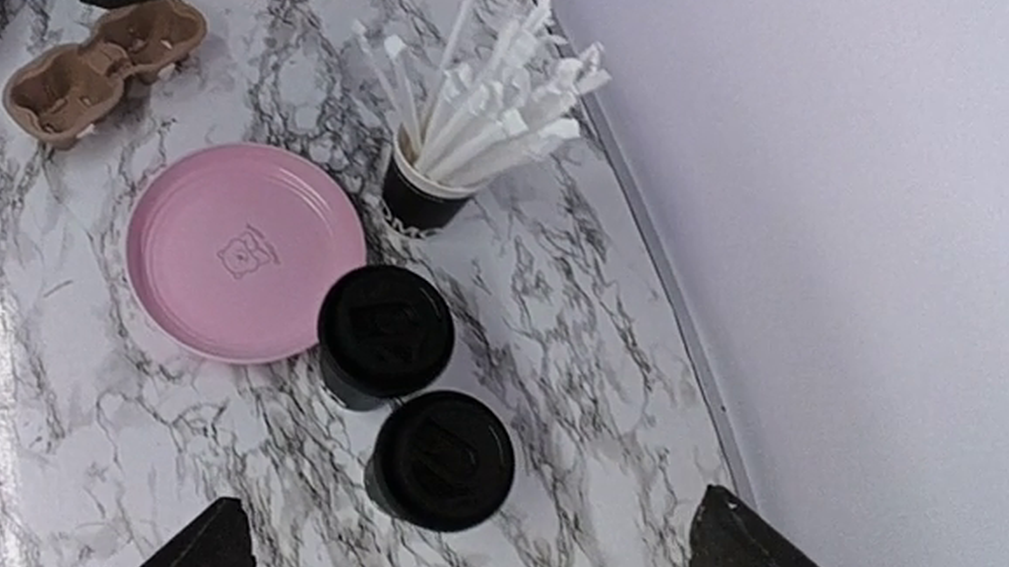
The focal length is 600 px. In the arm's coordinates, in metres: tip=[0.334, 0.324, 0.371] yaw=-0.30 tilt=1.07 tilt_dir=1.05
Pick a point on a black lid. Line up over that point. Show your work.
Black lid: at (386, 327)
Spot straight below the gripper: (285, 556)
Error right in the image ≈ 0.039 m
Error up in the image ≈ 0.141 m
Image right, in the arm's axes = (cos(yaw), sin(yaw)) = (cos(-0.30), sin(-0.30)) = (0.955, -0.296)
Image up, in the arm's axes = (-sin(yaw), cos(yaw)) = (0.296, 0.955)
Move = error right × image right + error up × image up = 0.039 × (0.955, -0.296) + 0.141 × (0.296, 0.955) = (0.079, 0.123) m
Goal = tip + move = (0.334, 0.324) + (0.079, 0.123) = (0.413, 0.447) m
Distance to move = √(0.079² + 0.123²) = 0.146 m
Lined up before moving (within 0.02 m)? 0.146 ≥ 0.02, so no
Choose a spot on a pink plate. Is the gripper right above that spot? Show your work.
Pink plate: at (243, 232)
Spot straight below the gripper: (285, 556)
Error right in the image ≈ -0.063 m
Error up in the image ≈ 0.255 m
Image right, in the arm's axes = (cos(yaw), sin(yaw)) = (cos(-0.30), sin(-0.30)) = (0.955, -0.296)
Image up, in the arm's axes = (-sin(yaw), cos(yaw)) = (0.296, 0.955)
Move = error right × image right + error up × image up = -0.063 × (0.955, -0.296) + 0.255 × (0.296, 0.955) = (0.015, 0.262) m
Goal = tip + move = (0.334, 0.324) + (0.015, 0.262) = (0.349, 0.586) m
Distance to move = √(0.015² + 0.262²) = 0.262 m
Lined up (within 0.02 m)? 0.262 ≥ 0.02, so no
